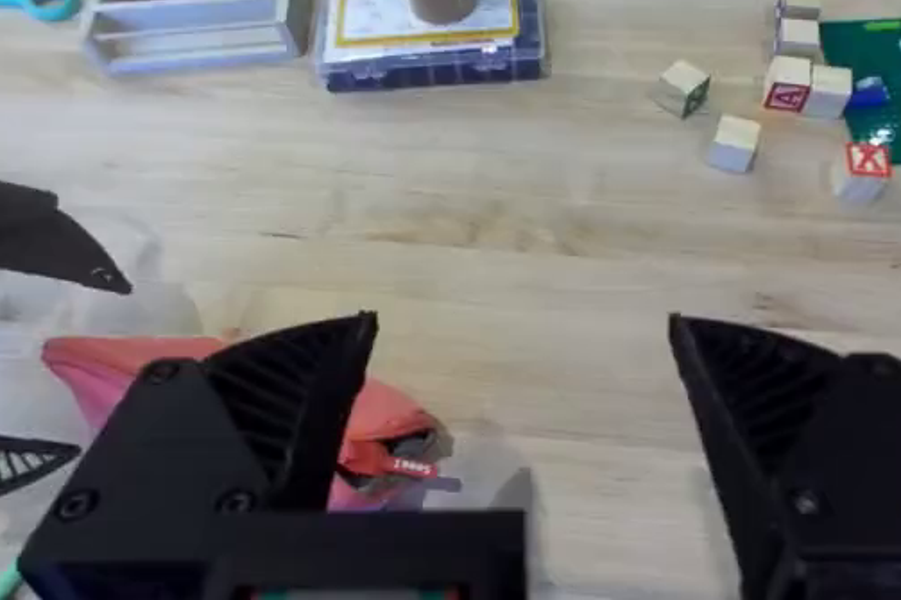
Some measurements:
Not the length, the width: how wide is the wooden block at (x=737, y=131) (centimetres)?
Looks like 3.2 centimetres.

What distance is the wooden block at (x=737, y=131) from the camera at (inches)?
Close to 19.8 inches.

